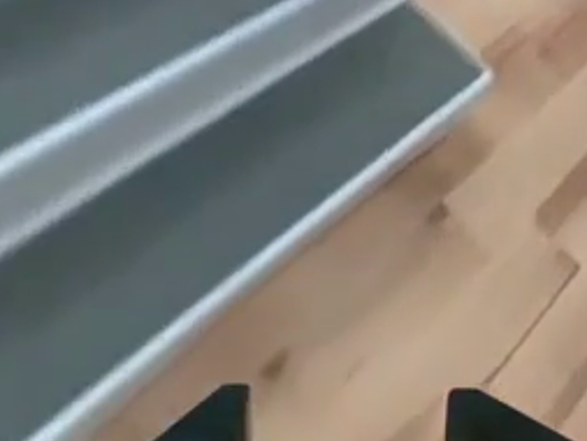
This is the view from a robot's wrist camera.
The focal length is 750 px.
Between the surface at <518, 172> and the surface at <196, 242>, the more distant from the lens is the surface at <518, 172>.
Taking depth into account, the surface at <518, 172> and the surface at <506, 349> are 0.126 m apart.
The depth of the surface at <493, 98> minus the depth of the surface at <506, 349> comes out to 0.102 m.
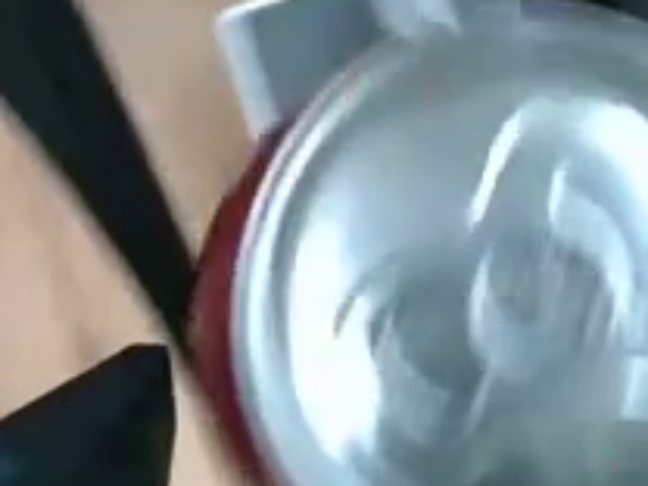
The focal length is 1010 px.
Between the surface at <82, 182> and the surface at <524, 110>, the more distant from the lens is the surface at <82, 182>.
Taking depth into account, the surface at <599, 247> and the surface at <294, 387> are 0.032 m apart.
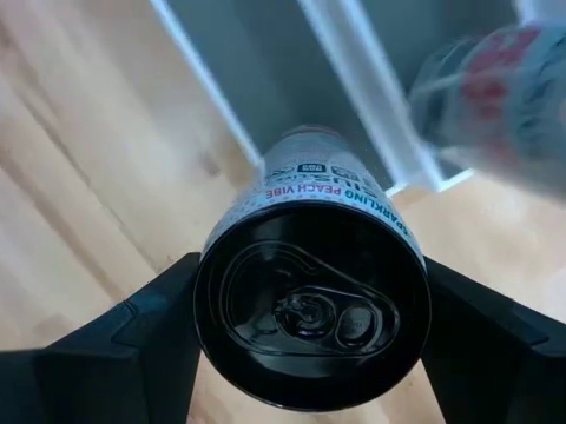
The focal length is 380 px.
Between the surface at <495, 39> and the surface at <396, 144>, the more distant from the lens is the surface at <396, 144>.
Taking depth into account, the surface at <166, 351> and the surface at <96, 118> are 0.236 m apart.
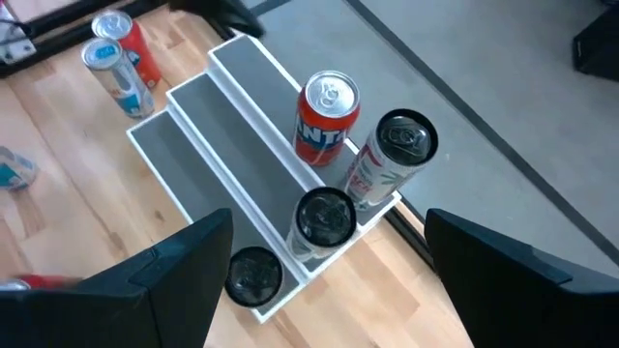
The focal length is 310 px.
Between the surface at <278, 228> and the surface at <431, 162>, the more distant from the lens is the surface at <431, 162>.
Taking depth into account, the surface at <248, 115> and the surface at <431, 162> are 1.268 m apart.
